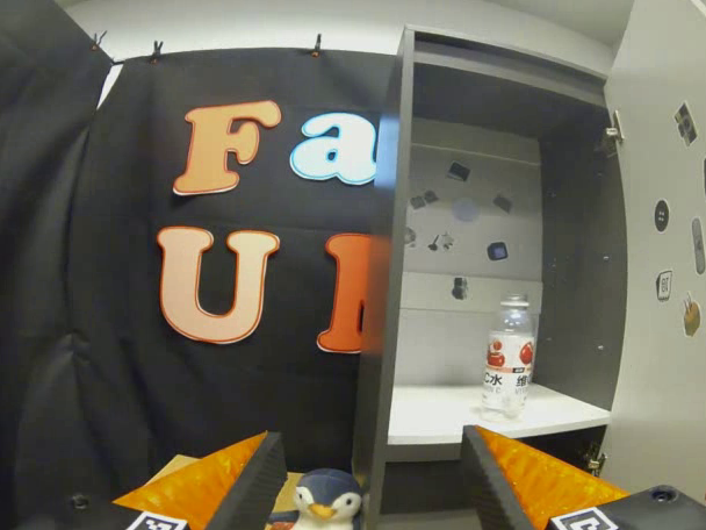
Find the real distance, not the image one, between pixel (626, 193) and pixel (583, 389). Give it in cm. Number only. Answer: 36.2
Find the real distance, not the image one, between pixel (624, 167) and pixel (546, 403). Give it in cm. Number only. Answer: 44.0
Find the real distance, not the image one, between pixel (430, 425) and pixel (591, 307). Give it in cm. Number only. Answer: 34.7
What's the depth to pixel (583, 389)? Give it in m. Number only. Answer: 0.493
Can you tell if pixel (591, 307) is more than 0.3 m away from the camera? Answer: Yes.
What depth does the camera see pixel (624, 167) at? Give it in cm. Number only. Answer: 44.1
